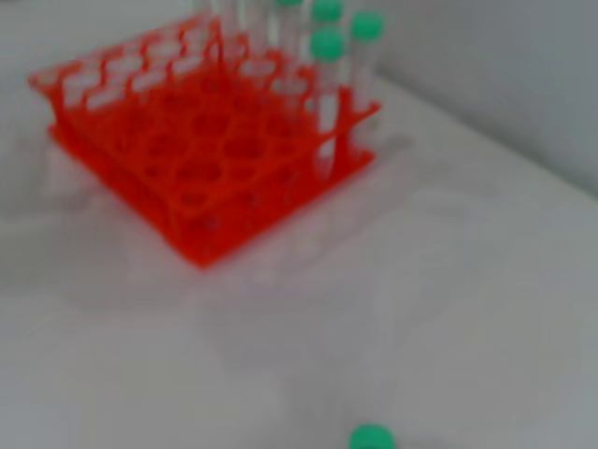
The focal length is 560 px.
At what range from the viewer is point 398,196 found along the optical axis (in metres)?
0.424

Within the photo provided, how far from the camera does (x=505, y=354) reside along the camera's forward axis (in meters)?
0.330

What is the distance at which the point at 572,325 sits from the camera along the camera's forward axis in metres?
0.347

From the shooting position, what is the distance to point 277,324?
1.113 ft

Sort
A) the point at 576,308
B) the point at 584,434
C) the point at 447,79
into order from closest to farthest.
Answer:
1. the point at 584,434
2. the point at 576,308
3. the point at 447,79

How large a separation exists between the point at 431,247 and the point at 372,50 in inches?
5.39

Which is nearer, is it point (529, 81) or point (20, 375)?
point (20, 375)

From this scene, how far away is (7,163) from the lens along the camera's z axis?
0.432m

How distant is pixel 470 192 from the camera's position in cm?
43.1

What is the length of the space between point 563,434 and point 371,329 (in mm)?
114

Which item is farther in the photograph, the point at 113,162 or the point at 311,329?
the point at 113,162

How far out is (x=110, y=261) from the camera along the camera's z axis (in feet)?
1.208

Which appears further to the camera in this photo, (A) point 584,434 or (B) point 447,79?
(B) point 447,79

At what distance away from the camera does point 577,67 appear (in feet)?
1.340

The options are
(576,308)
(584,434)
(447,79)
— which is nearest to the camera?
(584,434)

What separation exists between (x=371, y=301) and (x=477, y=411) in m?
0.087

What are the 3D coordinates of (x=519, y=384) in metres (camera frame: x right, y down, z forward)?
(0.119, 0.088, 0.317)

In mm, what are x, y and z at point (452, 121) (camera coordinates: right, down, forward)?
(129, -92, 497)

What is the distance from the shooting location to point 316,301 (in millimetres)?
352

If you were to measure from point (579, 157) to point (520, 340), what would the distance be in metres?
0.180

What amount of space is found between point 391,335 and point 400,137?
199mm

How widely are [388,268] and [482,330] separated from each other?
7.0 cm

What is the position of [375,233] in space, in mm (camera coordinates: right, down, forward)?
(49, 5, 396)
